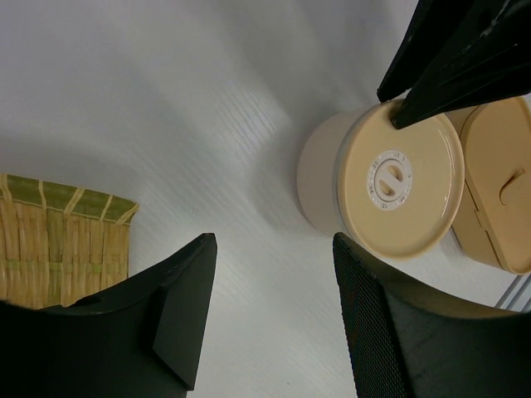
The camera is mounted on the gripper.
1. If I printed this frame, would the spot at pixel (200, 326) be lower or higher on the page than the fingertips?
Lower
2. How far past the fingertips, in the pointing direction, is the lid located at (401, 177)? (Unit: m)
0.078 m
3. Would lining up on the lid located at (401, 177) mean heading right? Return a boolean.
True
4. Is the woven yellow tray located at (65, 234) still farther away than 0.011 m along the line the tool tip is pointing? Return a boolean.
True
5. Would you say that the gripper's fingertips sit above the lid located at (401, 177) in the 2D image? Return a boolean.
False
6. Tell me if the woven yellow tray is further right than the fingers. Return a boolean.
False
